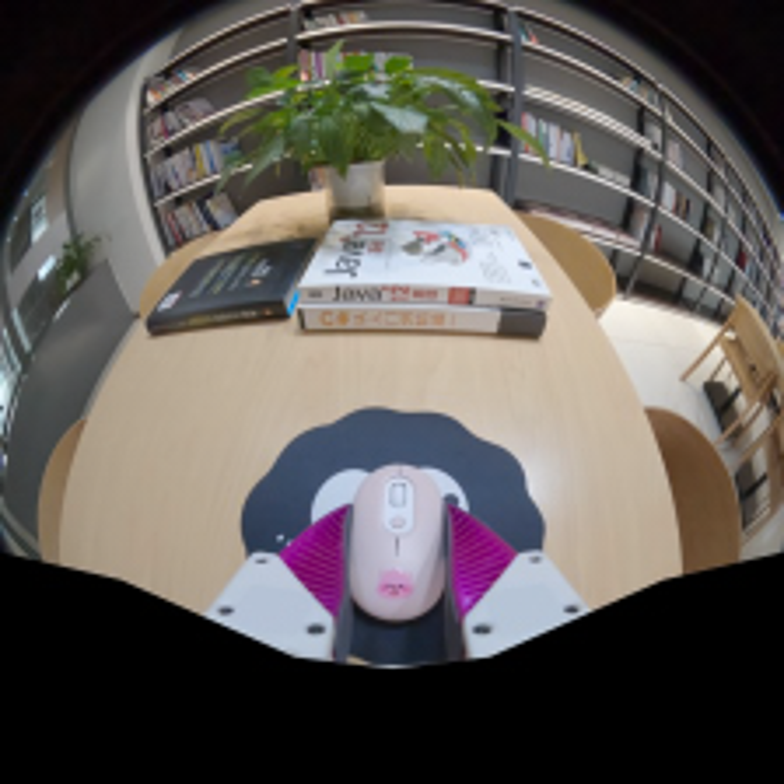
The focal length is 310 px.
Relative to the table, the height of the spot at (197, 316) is 0.022 m.
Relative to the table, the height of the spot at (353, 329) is 0.000 m.
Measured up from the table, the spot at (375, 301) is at 0.034 m.
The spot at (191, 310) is 0.030 m above the table.
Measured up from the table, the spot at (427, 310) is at 0.026 m.
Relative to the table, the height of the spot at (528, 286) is 0.051 m.
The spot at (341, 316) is 0.019 m above the table.
